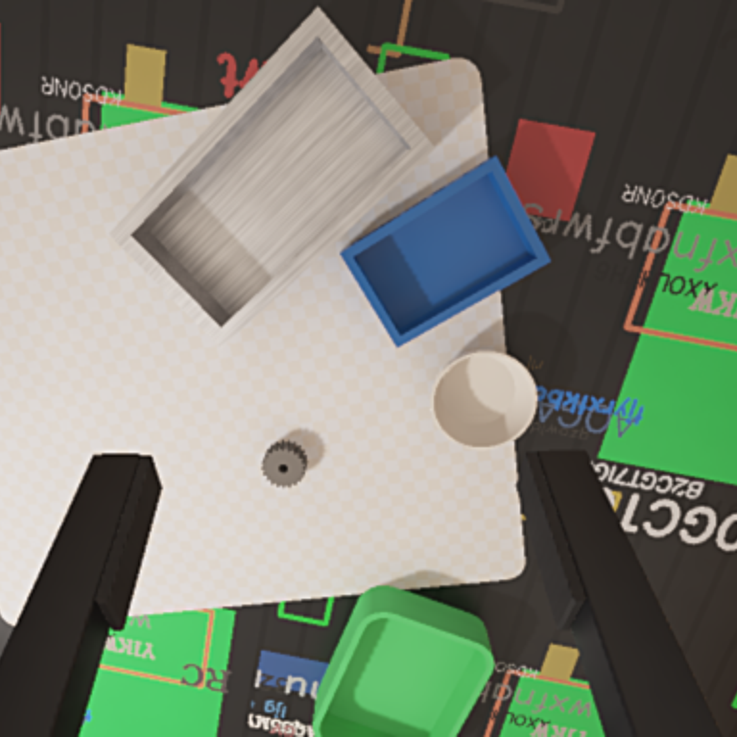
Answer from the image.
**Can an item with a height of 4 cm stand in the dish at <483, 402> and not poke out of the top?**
no

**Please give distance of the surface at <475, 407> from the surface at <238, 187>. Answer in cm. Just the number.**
18

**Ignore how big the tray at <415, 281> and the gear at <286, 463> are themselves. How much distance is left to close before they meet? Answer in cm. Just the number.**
9

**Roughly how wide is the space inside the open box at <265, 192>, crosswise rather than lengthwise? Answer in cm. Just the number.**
7

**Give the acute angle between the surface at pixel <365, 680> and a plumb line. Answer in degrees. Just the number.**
90

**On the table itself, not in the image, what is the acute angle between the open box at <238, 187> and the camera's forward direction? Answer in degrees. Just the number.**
46

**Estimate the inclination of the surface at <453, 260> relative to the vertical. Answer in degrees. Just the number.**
90

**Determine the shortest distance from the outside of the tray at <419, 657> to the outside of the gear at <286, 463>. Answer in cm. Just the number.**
9

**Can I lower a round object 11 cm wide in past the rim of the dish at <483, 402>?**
no

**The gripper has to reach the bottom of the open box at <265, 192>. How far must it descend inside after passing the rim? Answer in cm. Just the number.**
3

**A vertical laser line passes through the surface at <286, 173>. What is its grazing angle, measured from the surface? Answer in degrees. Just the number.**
90

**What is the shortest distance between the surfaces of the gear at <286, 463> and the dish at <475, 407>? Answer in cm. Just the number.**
8

